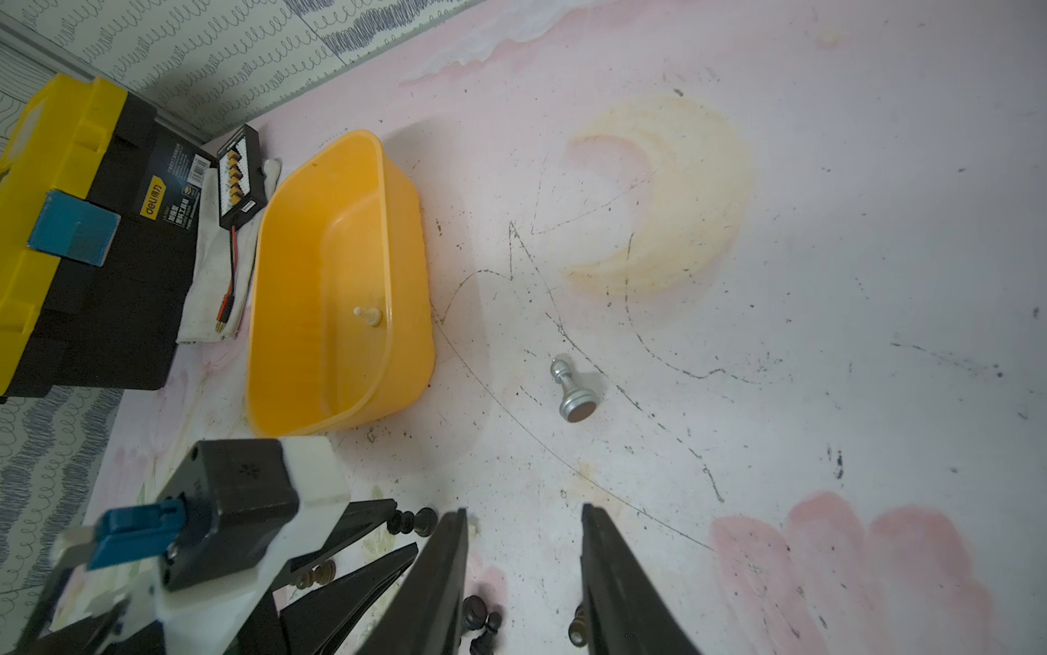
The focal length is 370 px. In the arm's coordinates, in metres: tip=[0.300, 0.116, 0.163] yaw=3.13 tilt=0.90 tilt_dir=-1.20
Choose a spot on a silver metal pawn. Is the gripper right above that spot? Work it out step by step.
Silver metal pawn: pixel (579, 399)
Where the gripper would land: (624, 492)
Gap right in the image ~ -0.018 m
Gap up in the image ~ 0.050 m
Image right, in the arm's axes = (cos(yaw), sin(yaw)) = (cos(3.13), sin(3.13)) = (-1.000, 0.012)
Image up, in the arm's axes = (-sin(yaw), cos(yaw)) = (-0.012, -1.000)
Move = gap right * image right + gap up * image up = -0.018 * (-1.000, 0.012) + 0.050 * (-0.012, -1.000) = (0.017, -0.050) m
Goal = tip + move = (0.300, 0.116) + (0.017, -0.050) = (0.317, 0.066) m
Length of the move = sqrt(0.017**2 + (-0.050)**2) = 0.053 m
Lined up (within 0.02 m)? 0.053 >= 0.02, so no
